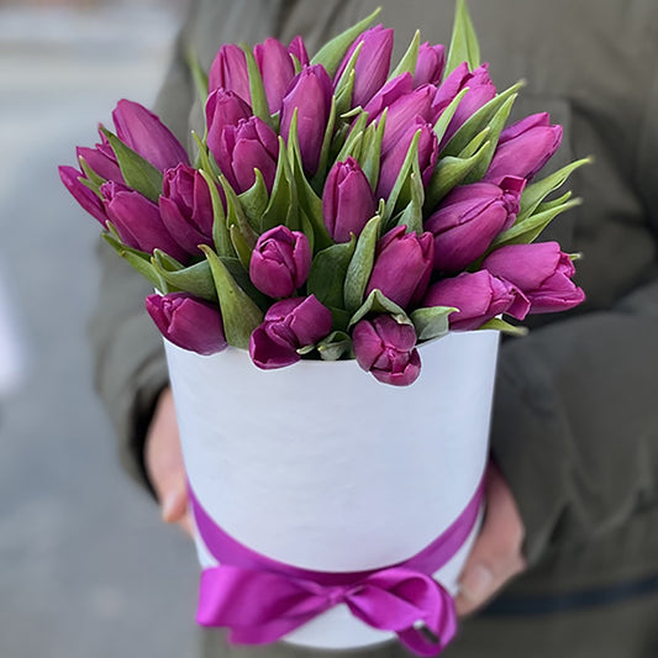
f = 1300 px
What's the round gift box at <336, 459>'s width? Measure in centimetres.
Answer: It measures about 16.3 cm.
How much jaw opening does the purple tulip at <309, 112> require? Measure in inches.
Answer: Around 0.9 in, I'd say.
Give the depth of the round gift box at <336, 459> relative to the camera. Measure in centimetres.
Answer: Roughly 73.0 cm from the viewpoint.
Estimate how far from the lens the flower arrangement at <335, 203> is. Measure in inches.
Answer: It's 25.1 in away.
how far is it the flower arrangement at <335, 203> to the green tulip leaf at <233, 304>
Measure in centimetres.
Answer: It's about 7.0 cm.
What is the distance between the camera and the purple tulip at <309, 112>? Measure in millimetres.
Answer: Approximately 661 mm.
